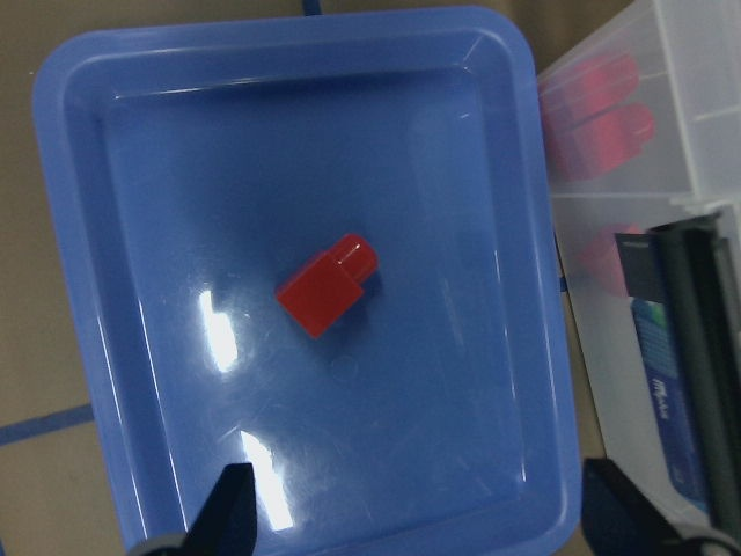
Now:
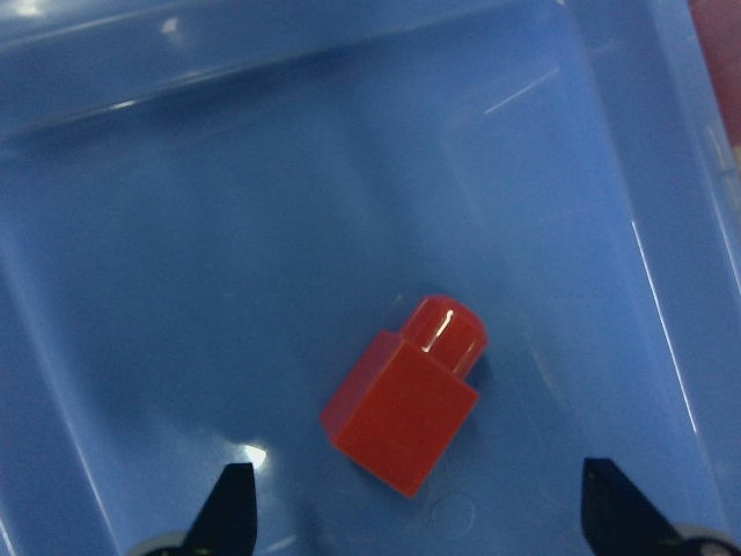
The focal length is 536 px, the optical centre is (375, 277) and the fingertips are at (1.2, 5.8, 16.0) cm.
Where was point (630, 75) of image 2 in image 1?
[503, 128]
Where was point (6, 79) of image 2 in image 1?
[133, 68]
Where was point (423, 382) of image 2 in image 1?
[333, 276]
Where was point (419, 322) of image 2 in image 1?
[339, 247]
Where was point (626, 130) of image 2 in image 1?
[497, 161]
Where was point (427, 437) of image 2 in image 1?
[330, 306]
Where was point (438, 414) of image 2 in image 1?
[339, 295]
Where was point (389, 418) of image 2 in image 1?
[311, 290]
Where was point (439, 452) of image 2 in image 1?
[335, 316]
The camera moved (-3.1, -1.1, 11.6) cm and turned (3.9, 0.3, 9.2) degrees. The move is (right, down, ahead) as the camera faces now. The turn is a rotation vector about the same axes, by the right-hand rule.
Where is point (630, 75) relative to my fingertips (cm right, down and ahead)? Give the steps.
In image 1: (503, 128)
Lens distortion: small
Without the rotation = (503, 128) rotated by (-3.9, -0.3, -9.2) degrees = (476, 149)
Disparity in x = 476 - 630 = -154 px
Pixels from centre = 476 - 375 = 101 px
Depth = (focal length * move right - pixels from centre * move ahead) / disparity = (536 * (-3.1) - 101 * 11.6) / (-154) = (-1661.6 - 1171.6) / (-154) = -2833.2 / (-154) = 18.4 cm
Right of the camera = (x - centre x) * depth / focal length = (630 - 375) * 18.4 / 536 = 8.8 cm
Down from the camera = (y - centre y) * depth / focal length = (75 - 277) * 18.4 / 536 = -6.9 cm
From the fingertips = (right, down, depth) - fingertips = (8.8, -6.9, 18.4) - (1.2, 5.8, 16.0) = (7.6, -12.7, 2.4) cm
If I closed now, would that point be between the fingertips? no
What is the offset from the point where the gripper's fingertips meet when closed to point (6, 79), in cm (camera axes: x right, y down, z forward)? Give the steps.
In image 1: (133, 68)
Lens distortion: small
Without the rotation = (133, 68) rotated by (-3.9, -0.3, -9.2) degrees = (108, 149)
Disparity in x = 108 - 6 = 102 px
Pixels from centre = 108 - 375 = -267 px
Depth = (focal length * move right - pixels from centre * move ahead) / disparity = (536 * (-3.1) - (-267) * 11.6) / 102 = (-1661.6 - (-3097.2)) / 102 = 1435.6 / 102 = 14.1 cm
Right of the camera = (x - centre x) * depth / focal length = (6 - 375) * 14.1 / 536 = -9.7 cm
Down from the camera = (y - centre y) * depth / focal length = (79 - 277) * 14.1 / 536 = -5.2 cm
From the fingertips = (right, down, depth) - fingertips = (-9.7, -5.2, 14.1) - (1.2, 5.8, 16.0) = (-10.9, -11.0, -1.9) cm
If I closed now, would that point be between the fingertips? no
